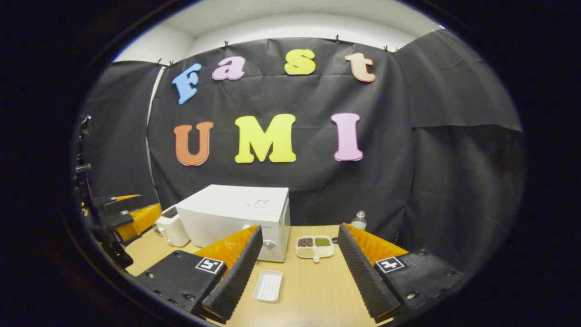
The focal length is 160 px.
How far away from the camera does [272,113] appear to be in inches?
32.79

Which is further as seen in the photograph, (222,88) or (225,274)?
(222,88)

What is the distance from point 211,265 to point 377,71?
3.934 ft

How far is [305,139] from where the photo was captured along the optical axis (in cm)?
83.9

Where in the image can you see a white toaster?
[172, 229]

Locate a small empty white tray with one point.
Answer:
(268, 285)

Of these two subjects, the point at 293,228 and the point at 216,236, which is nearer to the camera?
the point at 216,236

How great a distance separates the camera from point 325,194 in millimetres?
847

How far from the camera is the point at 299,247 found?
556 millimetres

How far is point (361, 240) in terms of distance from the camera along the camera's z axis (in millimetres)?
106

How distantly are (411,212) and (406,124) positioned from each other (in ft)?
2.12

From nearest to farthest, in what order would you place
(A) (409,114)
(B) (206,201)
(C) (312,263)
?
(C) (312,263) → (B) (206,201) → (A) (409,114)

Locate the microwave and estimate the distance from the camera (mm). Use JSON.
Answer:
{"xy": [236, 214], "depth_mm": 441}

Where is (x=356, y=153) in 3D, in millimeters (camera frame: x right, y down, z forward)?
(372, -63, 802)

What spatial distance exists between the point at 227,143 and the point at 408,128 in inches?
44.44

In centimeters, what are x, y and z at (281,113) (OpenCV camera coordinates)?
(-5.0, -32.8, 83.2)

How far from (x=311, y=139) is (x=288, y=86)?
1.283ft

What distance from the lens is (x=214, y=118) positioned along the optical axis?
0.81 meters

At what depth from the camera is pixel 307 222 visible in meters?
0.88

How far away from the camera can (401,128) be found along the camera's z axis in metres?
0.74
